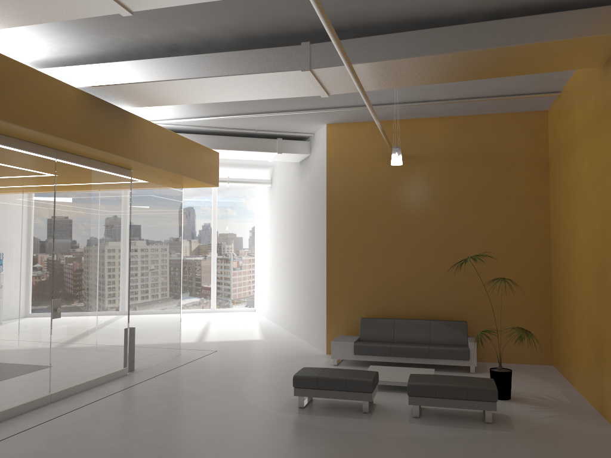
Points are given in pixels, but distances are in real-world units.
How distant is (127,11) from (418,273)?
690 cm

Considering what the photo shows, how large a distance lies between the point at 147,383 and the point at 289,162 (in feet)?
23.4

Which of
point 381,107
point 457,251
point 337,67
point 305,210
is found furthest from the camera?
point 305,210

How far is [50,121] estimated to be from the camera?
6147mm

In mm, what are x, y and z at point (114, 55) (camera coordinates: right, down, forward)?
(-2486, -2261, 6901)

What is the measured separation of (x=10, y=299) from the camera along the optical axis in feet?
20.3

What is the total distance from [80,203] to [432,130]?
625 cm

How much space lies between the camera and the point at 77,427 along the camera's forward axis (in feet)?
19.2

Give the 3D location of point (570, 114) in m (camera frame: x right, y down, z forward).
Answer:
(3.88, -1.68, 7.76)

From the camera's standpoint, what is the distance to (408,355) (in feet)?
28.8

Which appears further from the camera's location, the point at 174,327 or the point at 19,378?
the point at 174,327

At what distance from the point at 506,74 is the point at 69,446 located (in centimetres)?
631

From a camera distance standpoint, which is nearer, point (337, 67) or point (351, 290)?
point (337, 67)

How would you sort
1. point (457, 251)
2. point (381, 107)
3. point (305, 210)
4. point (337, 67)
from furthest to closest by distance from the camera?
point (305, 210) → point (457, 251) → point (381, 107) → point (337, 67)

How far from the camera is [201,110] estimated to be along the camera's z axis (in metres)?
9.46

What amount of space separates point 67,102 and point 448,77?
462 centimetres

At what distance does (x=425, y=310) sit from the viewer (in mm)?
9788

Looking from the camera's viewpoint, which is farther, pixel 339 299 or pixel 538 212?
pixel 339 299

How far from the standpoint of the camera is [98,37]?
20.7ft

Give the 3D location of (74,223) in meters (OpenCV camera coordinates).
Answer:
(-3.17, -0.07, 7.28)

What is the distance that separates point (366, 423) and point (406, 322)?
146 inches

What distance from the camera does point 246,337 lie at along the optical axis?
40.2ft

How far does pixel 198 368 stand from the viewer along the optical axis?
29.3 ft
